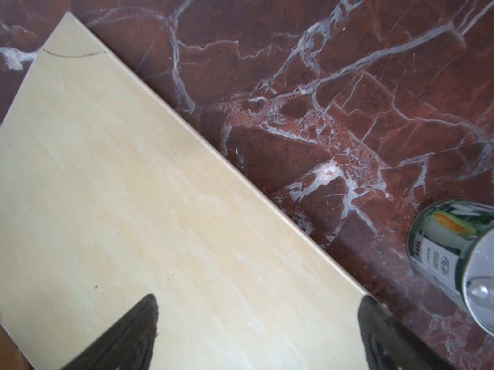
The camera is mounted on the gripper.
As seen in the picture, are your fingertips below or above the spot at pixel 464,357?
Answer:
above
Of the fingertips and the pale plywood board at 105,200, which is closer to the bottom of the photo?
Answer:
the fingertips
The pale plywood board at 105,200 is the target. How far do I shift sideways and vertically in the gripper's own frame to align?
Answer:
left: 16.2 centimeters; down: 2.7 centimeters
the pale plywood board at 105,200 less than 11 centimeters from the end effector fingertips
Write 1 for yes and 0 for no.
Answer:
0
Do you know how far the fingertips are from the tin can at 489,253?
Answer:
14.5 centimeters
